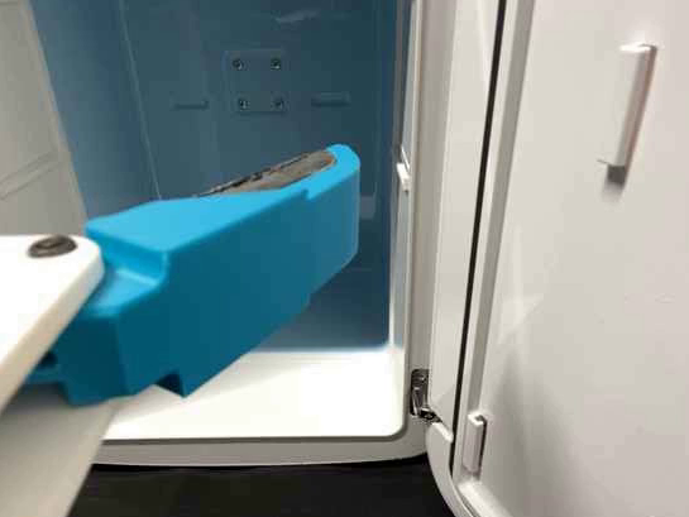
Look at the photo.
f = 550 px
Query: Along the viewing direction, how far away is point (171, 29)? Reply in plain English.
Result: Roughly 42.8 cm from the viewpoint.
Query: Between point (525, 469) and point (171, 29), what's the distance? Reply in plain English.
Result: About 38.9 cm, straight-line.
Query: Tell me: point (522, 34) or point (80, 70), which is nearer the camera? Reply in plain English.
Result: Point (522, 34) is nearer.
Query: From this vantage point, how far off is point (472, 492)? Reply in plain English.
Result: About 29.2 cm.
